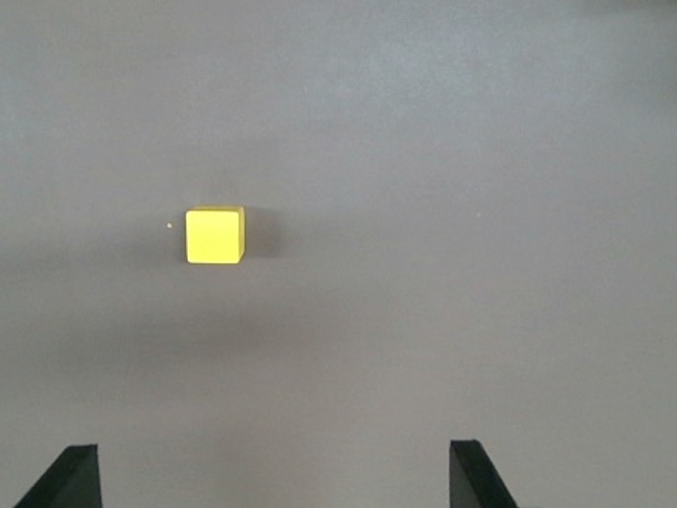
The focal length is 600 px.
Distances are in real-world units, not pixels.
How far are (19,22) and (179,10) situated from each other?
157mm

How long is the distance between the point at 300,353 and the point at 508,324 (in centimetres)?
21.6

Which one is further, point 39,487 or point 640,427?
point 640,427

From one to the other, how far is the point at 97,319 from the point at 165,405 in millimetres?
117

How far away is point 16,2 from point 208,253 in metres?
0.306

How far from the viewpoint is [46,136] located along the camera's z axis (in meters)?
0.575

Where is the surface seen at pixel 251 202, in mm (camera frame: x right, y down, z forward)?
(-87, -52, 591)

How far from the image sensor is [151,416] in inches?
25.12

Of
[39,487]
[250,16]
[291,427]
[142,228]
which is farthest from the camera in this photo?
[291,427]

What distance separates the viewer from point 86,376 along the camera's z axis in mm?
628

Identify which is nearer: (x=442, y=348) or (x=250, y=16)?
(x=250, y=16)

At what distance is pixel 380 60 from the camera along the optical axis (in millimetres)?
564

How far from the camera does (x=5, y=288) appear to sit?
23.91 inches

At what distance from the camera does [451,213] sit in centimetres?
59.5

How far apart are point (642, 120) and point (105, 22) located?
0.525 metres

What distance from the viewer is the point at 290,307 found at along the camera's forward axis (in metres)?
0.614

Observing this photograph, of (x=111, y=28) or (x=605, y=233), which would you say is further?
(x=605, y=233)

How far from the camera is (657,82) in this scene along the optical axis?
22.46 inches

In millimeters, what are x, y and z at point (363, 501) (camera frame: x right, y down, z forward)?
(27, 270, 660)

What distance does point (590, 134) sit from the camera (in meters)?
0.580

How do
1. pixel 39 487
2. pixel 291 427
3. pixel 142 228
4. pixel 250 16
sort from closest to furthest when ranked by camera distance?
pixel 39 487 → pixel 250 16 → pixel 142 228 → pixel 291 427

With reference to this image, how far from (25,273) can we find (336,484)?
0.400 m

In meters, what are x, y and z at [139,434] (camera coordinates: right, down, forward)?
(-0.217, 0.196, 0.642)
